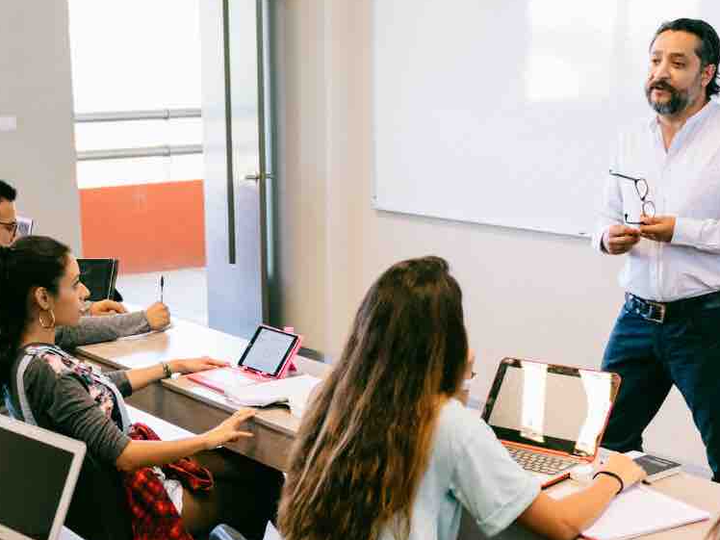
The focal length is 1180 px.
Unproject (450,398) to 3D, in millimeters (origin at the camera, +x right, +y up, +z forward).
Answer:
(145, -209, 1959)

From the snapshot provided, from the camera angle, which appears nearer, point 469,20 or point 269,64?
point 469,20

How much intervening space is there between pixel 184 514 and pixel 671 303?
143 centimetres

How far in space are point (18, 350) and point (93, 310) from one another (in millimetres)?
1348

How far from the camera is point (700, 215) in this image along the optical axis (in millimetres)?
3331

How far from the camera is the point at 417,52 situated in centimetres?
549

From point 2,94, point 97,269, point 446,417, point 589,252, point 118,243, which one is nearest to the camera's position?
point 446,417

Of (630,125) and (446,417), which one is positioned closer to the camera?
(446,417)

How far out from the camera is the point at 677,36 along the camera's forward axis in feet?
10.9

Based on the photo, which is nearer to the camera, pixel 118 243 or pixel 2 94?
pixel 2 94

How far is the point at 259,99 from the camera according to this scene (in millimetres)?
6286

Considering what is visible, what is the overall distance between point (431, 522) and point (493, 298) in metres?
3.42

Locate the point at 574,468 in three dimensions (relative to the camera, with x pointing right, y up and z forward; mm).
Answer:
(403, -378, 2308)

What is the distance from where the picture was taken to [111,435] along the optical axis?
240cm

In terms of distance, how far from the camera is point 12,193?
3.56 m

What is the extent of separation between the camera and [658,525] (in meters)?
2.06

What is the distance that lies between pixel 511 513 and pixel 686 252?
61.6 inches

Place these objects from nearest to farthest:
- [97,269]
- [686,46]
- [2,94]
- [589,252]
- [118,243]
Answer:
[686,46] < [97,269] < [589,252] < [2,94] < [118,243]

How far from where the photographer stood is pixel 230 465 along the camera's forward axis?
9.89 ft

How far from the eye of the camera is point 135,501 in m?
2.47

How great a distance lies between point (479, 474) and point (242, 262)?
482 cm

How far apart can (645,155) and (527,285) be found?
1.70 metres

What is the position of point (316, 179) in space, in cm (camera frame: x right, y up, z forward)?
(-24, 48, 624)
